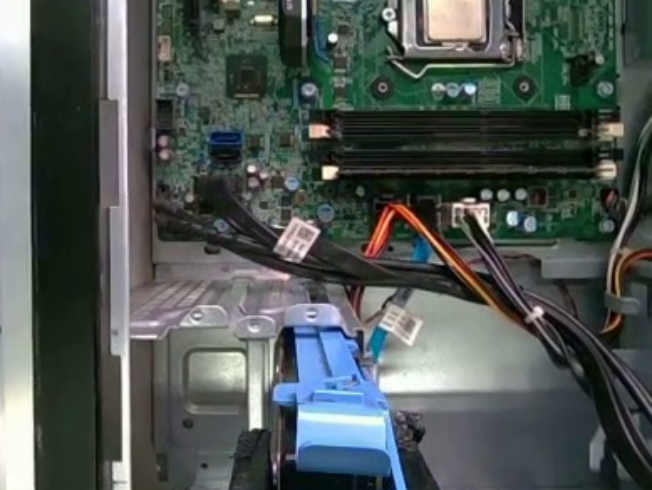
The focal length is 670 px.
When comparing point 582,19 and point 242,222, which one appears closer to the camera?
point 242,222

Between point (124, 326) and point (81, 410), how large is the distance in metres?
0.026

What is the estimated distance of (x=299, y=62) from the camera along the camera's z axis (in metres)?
0.305

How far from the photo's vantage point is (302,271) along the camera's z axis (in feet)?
0.944

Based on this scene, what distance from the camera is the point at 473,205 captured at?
33.0 centimetres

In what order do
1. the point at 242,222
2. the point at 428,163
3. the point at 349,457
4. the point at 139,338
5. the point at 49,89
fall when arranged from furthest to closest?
the point at 428,163, the point at 242,222, the point at 139,338, the point at 49,89, the point at 349,457

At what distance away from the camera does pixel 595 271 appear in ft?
1.190

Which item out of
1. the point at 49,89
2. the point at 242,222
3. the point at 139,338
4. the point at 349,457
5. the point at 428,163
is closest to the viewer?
the point at 349,457

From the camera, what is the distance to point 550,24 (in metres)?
0.348

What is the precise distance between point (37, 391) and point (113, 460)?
0.031 metres

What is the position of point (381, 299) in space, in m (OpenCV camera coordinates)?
(0.026, 0.025, 0.316)

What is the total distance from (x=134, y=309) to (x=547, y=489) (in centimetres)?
26.3

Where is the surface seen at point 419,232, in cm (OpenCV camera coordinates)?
(4.3, -0.6, 31.2)

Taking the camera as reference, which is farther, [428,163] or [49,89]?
[428,163]

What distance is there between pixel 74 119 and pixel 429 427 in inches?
10.51

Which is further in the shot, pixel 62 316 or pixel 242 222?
pixel 242 222

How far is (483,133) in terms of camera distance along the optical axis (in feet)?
1.129

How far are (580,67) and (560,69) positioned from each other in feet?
0.033

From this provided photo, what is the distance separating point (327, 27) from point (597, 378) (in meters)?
0.210

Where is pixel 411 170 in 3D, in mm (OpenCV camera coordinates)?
(43, -38, 338)

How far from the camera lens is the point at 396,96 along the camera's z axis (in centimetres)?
34.5

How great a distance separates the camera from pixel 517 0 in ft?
1.130

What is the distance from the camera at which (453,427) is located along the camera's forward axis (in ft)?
1.235
